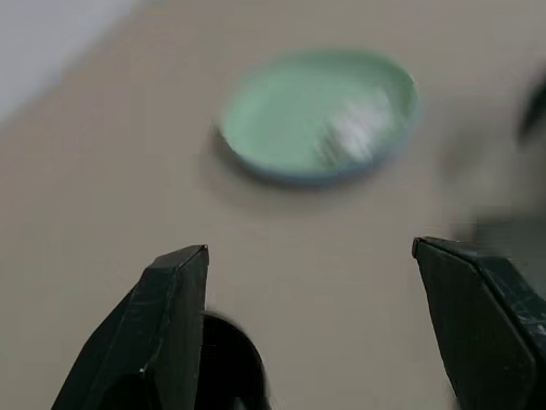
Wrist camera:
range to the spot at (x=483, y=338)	2.9in.
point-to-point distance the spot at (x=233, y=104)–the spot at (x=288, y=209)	5.8in.
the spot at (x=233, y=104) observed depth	17.2in.
